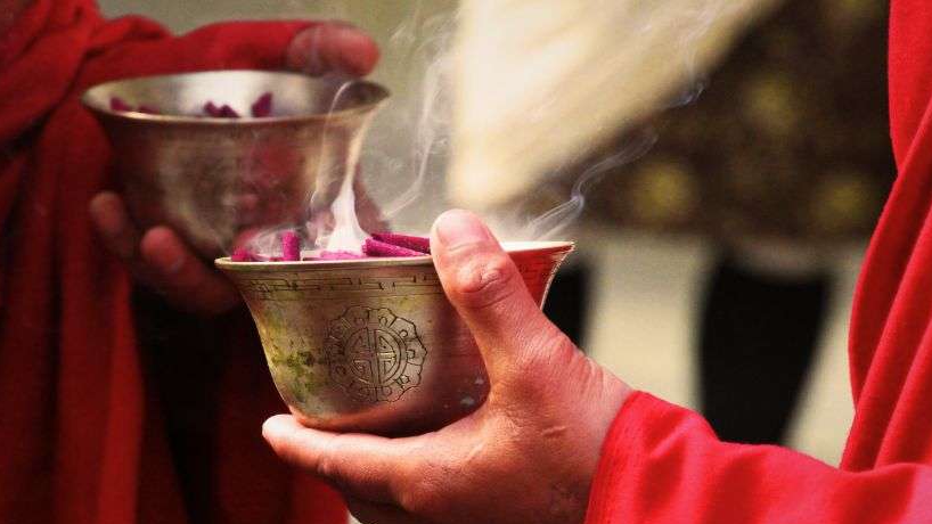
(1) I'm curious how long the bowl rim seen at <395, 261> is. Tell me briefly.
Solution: Best guess, 12 cm.
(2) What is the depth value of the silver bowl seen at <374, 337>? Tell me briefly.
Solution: 55 cm.
